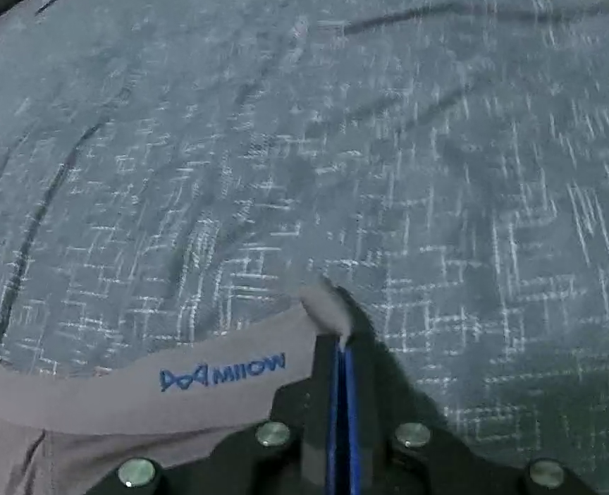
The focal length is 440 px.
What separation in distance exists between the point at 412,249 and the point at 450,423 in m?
0.06

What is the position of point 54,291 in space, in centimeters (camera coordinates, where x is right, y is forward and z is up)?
(-11.5, 17.2, -2.1)

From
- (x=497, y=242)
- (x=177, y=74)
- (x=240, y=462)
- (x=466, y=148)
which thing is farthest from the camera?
(x=177, y=74)

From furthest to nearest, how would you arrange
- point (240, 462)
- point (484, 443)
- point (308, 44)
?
point (308, 44) > point (484, 443) > point (240, 462)

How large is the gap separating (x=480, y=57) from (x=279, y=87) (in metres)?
0.10

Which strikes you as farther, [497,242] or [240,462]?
[497,242]

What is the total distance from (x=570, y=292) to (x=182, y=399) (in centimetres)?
12.3

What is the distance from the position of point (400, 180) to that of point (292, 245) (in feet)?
0.14

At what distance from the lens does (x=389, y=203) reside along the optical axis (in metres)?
0.14

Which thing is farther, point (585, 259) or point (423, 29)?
point (423, 29)

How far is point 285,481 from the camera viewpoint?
0.232 feet

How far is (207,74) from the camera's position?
22.5cm

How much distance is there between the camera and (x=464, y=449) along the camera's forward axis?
72 millimetres

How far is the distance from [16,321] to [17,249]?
4.7 centimetres

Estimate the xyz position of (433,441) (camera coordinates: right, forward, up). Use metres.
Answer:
(0.025, 0.075, -0.038)

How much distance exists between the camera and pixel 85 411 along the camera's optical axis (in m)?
0.14

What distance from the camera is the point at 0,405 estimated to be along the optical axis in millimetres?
149

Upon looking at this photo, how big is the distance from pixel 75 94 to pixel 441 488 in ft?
1.08

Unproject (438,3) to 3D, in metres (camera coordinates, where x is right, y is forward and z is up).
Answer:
(0.071, 0.200, 0.134)

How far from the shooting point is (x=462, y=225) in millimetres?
131

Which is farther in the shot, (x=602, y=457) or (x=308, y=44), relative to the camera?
(x=308, y=44)

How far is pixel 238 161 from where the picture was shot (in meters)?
0.18

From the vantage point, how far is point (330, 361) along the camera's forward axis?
0.11 metres
